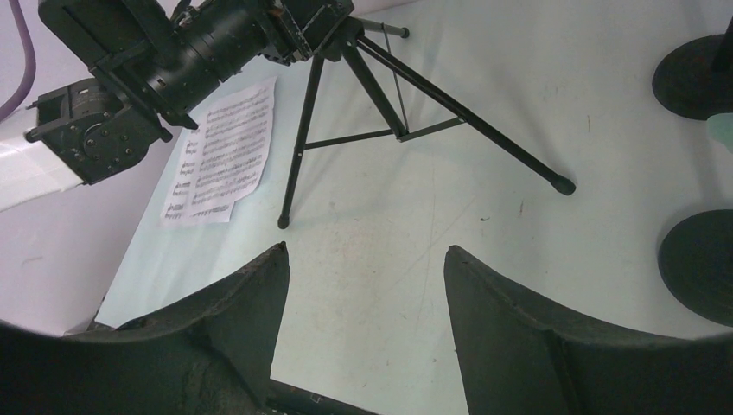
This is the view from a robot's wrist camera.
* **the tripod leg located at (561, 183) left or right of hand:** Right.
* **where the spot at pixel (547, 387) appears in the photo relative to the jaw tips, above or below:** Below.
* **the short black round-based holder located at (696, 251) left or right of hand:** Right.
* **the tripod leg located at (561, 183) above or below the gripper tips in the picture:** Above.
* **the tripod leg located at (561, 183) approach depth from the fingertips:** 21.3cm.
